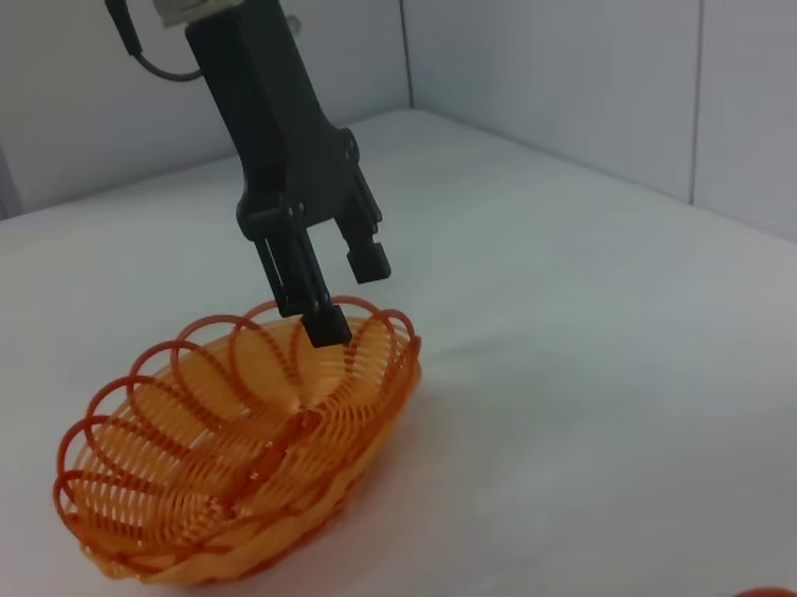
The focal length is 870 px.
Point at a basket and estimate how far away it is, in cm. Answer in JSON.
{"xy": [232, 452], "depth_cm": 40.8}
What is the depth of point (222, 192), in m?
0.76
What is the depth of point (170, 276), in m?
0.61
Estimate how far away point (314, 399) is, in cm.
42.1
